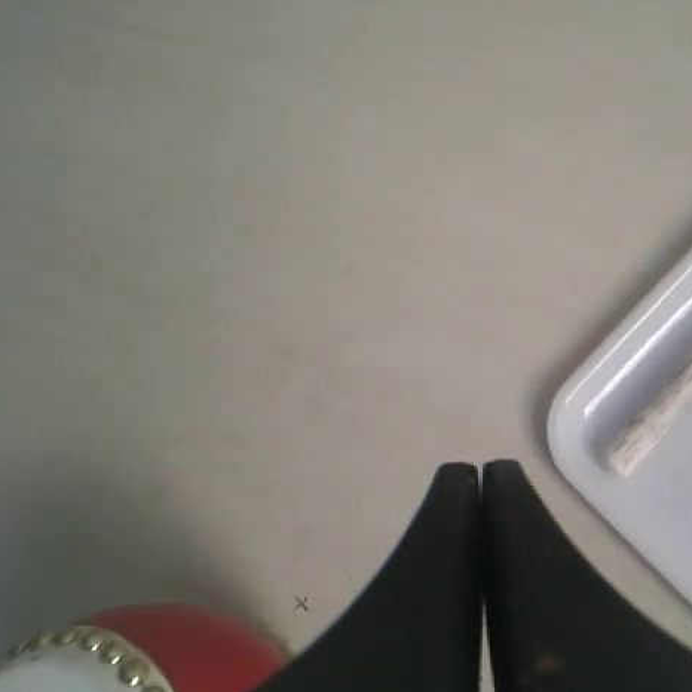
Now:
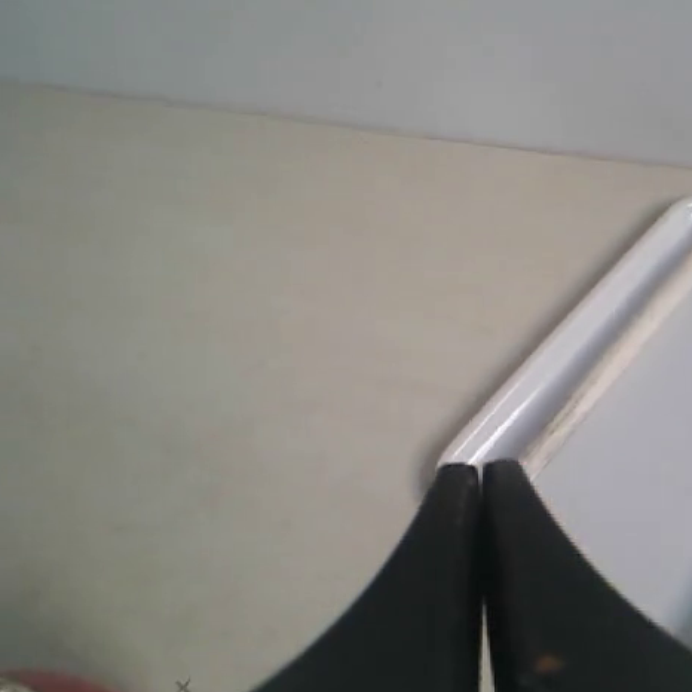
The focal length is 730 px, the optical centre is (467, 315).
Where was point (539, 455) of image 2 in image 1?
[675, 404]
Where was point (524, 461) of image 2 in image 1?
[654, 412]
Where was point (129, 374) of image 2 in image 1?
[227, 277]
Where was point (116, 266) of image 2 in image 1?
[205, 148]
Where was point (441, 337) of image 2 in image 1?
[557, 245]
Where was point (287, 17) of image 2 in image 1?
out of view
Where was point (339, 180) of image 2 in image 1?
[437, 30]
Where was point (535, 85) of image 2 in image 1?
out of view
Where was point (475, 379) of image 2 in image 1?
[597, 301]
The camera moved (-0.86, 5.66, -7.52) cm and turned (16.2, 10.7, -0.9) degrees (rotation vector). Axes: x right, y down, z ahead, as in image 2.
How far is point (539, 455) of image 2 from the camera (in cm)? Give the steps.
Match in image 1: (675, 404)
Lens distortion: small
Without the rotation = (675, 404) rotated by (-16.2, -10.7, 0.9) degrees = (540, 623)
Shift in y = 623 − 455 = 168 px
Pixels from centre = 623 − 315 = 308 px
Depth = (focal length × move down − pixels from centre × move ahead) / shift = (730 × 5.66 − 308 × (-7.52)) / 168 = (4131.8 − (-2316.16)) / 168 = 6447.96 / 168 = 38.4 cm
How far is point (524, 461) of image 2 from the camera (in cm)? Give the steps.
Match in image 1: (654, 412)
Lens distortion: small
Without the rotation = (654, 412) rotated by (-16.2, -10.7, 0.9) degrees = (519, 632)
Shift in y = 632 − 461 = 171 px
Pixels from centre = 632 − 315 = 317 px
Depth = (focal length × move down − pixels from centre × move ahead) / shift = (730 × 5.66 − 317 × (-7.52)) / 171 = (4131.8 − (-2383.84)) / 171 = 6515.64 / 171 = 38.1 cm
